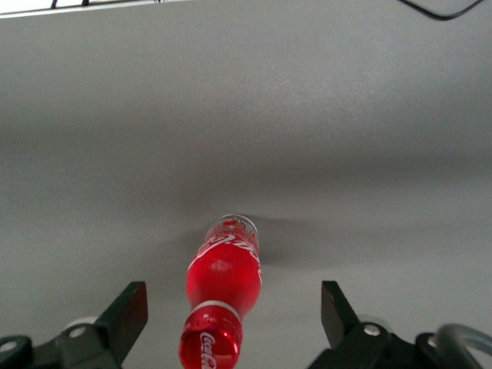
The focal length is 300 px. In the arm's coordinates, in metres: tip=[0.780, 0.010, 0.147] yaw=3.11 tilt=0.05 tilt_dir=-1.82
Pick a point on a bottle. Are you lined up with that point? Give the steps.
Bottle: at (224, 272)
Going straight down, the gripper lands at: (230, 286)
Error right in the image ≈ -0.004 m
Error up in the image ≈ 0.003 m
Image right, in the arm's axes = (cos(yaw), sin(yaw)) = (cos(3.11), sin(3.11)) = (-1.000, 0.032)
Image up, in the arm's axes = (-sin(yaw), cos(yaw)) = (-0.032, -1.000)
Move = error right * image right + error up * image up = -0.004 * (-1.000, 0.032) + 0.003 * (-0.032, -1.000) = (0.004, -0.003) m
Goal = tip + move = (0.780, 0.010) + (0.004, -0.003) = (0.784, 0.007) m
Distance to move = sqrt(0.004^2 + (-0.003)^2) = 0.005 m
Lined up (within 0.02 m)? 0.005 < 0.02, so yes
